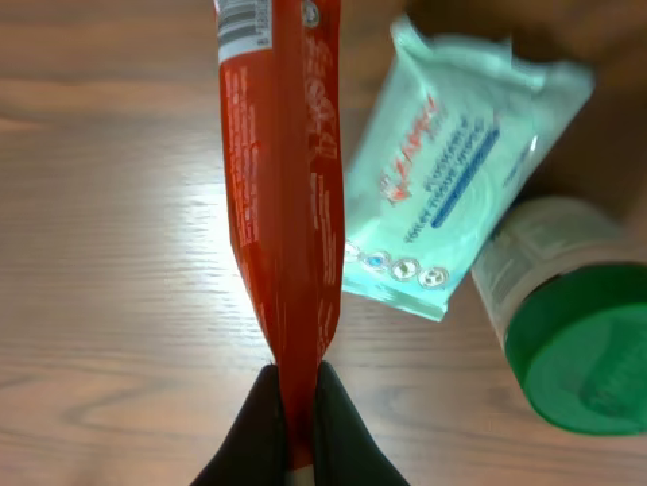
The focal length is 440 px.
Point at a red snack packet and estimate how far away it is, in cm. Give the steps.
Position in the image: (276, 33)
Edge pixels: (231, 234), (343, 233)
Apparent size = √((343 - 231)² + (234 - 233)²) = 112 px
True size ≈ 2.2 cm
Distance = focal length × true size / apparent size = 440 × 2.2 / 112 = 8.6 cm
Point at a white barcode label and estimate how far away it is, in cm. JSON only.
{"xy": [244, 29], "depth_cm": 8.2}
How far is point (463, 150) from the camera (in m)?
0.175
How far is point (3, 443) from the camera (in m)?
0.366
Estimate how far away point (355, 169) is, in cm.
19.7
